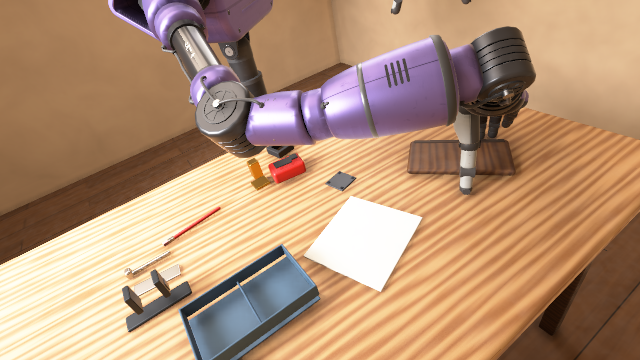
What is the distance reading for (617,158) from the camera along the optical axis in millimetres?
739

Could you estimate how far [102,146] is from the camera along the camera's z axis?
9.098ft

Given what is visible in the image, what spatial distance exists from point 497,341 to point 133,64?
117.91 inches

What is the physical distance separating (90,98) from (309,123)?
2.74 metres

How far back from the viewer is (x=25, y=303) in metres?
0.75

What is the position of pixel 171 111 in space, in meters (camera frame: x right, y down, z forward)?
(-1.317, -0.607, 2.954)

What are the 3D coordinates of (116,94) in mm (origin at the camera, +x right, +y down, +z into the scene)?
(-1629, -684, 2666)

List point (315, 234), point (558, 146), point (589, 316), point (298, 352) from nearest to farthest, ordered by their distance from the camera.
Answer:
point (298, 352)
point (315, 234)
point (558, 146)
point (589, 316)

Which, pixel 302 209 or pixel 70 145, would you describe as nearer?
pixel 302 209

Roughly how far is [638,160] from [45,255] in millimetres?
1434

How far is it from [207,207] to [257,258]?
0.26 metres

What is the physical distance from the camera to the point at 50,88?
2.42m

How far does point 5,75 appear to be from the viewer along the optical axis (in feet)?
7.42

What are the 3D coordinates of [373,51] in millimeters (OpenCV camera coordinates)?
(509, -1223, 3171)

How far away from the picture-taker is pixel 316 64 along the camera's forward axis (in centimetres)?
355.9

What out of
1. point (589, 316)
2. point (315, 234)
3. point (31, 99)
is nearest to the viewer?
point (315, 234)

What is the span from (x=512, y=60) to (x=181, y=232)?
0.77m

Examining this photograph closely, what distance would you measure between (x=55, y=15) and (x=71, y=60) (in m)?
0.29

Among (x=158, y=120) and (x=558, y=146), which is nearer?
(x=558, y=146)

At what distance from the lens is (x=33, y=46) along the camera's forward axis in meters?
2.27

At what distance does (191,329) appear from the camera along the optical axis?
1.958 ft

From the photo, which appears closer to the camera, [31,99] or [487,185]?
[487,185]

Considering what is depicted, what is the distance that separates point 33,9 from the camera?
2197 mm
